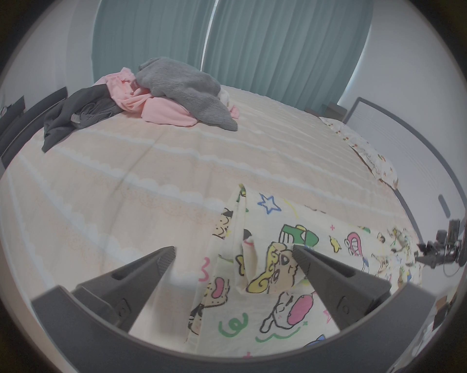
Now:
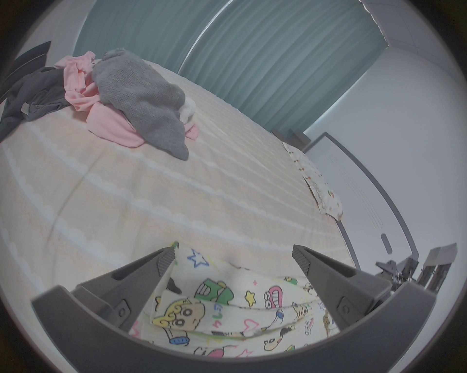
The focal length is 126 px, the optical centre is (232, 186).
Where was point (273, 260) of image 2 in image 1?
[340, 209]
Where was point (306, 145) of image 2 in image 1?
[344, 116]
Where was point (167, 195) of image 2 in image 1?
[229, 152]
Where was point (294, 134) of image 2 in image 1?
[328, 107]
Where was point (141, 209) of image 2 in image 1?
[208, 161]
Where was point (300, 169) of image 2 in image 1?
[344, 139]
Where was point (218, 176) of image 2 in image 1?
[268, 140]
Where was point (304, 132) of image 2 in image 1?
[338, 103]
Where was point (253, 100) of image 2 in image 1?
[277, 85]
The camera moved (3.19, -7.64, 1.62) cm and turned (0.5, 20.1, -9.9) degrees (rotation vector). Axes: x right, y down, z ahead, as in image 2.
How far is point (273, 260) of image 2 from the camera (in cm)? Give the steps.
Same point in image 1: (340, 209)
Lens distortion: too large to triangulate
Estimated depth ≈ 22.1 cm
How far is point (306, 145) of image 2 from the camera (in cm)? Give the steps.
Same point in image 1: (344, 116)
Lens distortion: too large to triangulate
Estimated depth ≈ 134.9 cm
